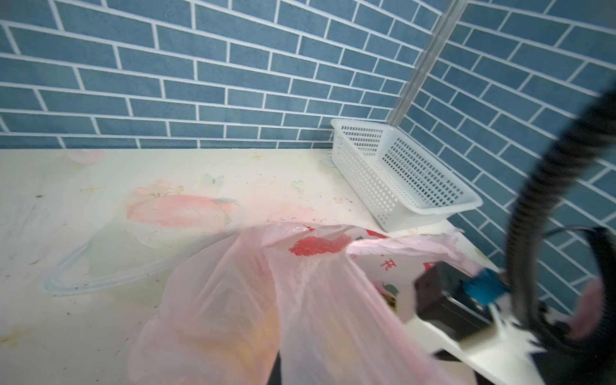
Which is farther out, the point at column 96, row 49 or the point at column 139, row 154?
The point at column 139, row 154

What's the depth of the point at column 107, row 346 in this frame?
235 mm

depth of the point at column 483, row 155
587 mm

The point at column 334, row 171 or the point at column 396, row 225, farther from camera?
The point at column 334, row 171

